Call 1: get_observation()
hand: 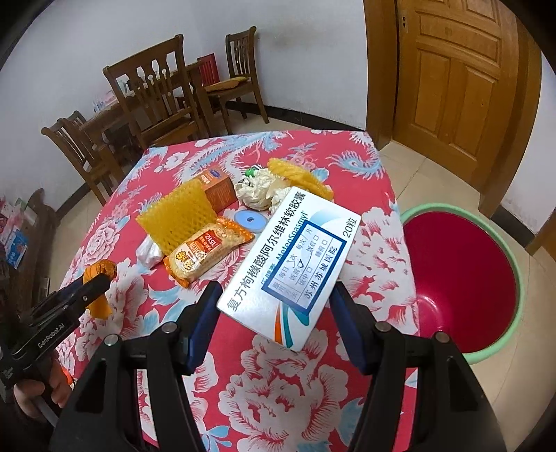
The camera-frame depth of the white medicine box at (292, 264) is 11 cm.
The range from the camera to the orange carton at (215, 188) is 27 cm.
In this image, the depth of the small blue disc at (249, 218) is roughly 27 cm.
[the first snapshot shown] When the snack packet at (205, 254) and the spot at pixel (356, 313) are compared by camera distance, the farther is the snack packet at (205, 254).
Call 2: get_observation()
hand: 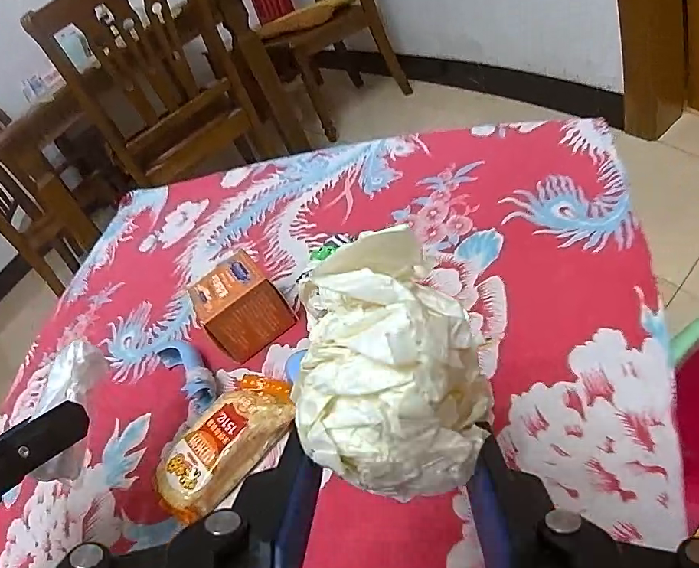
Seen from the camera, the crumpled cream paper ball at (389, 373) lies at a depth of 10 cm.
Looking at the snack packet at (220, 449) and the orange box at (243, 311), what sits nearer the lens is the snack packet.
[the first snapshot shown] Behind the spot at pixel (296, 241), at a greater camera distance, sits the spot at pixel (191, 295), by 10 cm.
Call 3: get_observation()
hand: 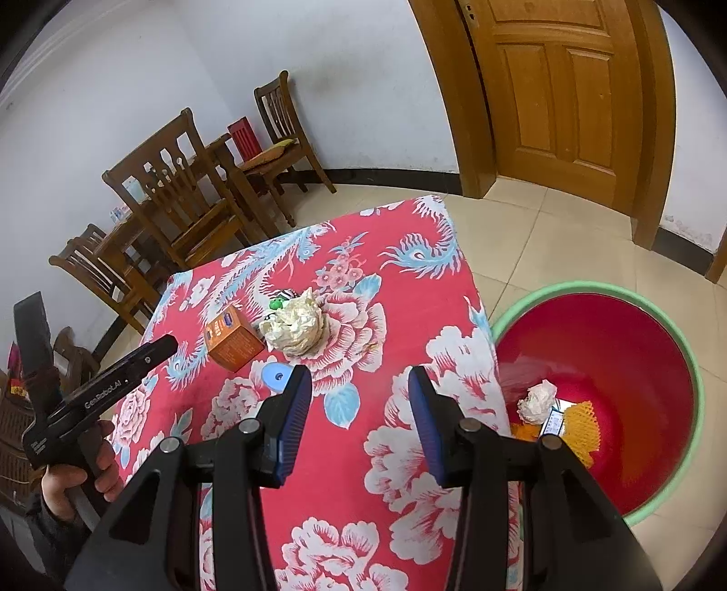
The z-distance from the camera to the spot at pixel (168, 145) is 73 cm.
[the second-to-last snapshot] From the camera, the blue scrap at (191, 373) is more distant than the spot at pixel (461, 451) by 19 cm.
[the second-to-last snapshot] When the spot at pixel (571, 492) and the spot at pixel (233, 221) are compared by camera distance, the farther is the spot at pixel (233, 221).
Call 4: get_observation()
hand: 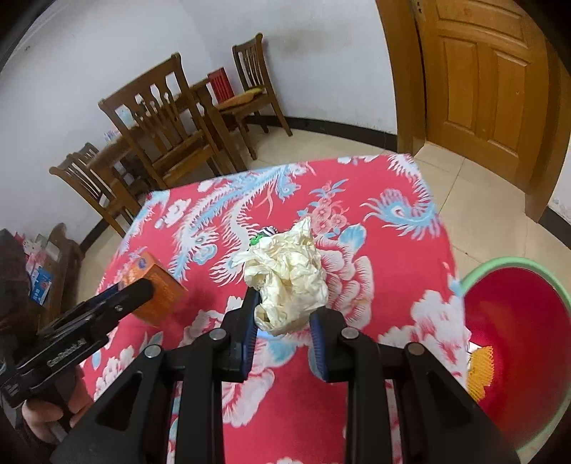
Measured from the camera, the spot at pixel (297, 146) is 156 cm away.
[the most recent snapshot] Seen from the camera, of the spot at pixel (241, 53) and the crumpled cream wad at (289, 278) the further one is the spot at pixel (241, 53).
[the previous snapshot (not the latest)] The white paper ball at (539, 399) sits 33 cm from the camera.
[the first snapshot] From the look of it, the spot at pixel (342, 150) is 35 cm from the camera.
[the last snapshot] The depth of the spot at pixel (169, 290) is 17 cm.
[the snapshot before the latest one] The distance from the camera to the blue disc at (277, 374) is 26 cm.
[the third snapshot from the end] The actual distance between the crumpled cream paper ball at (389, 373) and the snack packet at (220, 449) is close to 17 cm.
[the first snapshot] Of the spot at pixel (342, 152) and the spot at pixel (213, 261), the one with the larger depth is the spot at pixel (342, 152).
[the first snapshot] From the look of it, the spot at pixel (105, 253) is 28 cm from the camera.
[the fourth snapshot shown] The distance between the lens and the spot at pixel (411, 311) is 16 cm.
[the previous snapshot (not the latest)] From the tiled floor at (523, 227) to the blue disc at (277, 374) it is 115 cm.
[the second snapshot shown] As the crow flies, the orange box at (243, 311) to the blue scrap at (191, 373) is 5 cm.
